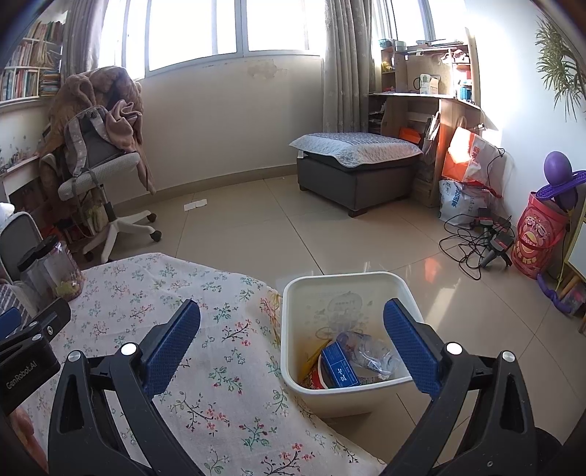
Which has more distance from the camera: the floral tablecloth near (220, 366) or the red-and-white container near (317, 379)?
the red-and-white container
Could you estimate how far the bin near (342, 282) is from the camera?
40.2 centimeters
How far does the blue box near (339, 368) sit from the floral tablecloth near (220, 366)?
23.0 centimeters
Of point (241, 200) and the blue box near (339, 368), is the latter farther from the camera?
no
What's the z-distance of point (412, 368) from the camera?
7.2 centimeters
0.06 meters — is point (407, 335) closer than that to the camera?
no
